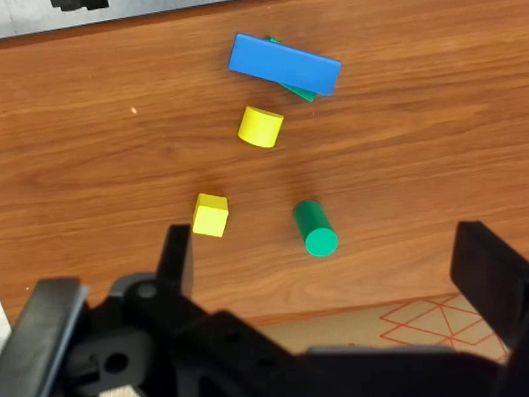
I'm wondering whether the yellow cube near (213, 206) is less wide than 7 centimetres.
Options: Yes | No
Yes
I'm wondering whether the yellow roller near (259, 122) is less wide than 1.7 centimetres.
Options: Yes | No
No
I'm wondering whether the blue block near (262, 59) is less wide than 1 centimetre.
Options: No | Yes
No
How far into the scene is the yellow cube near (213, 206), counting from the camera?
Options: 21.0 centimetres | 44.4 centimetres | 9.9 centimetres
44.4 centimetres
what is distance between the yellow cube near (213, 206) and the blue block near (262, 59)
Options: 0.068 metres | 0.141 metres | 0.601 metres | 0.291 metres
0.141 metres
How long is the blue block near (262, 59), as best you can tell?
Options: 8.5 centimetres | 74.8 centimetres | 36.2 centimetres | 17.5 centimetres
8.5 centimetres
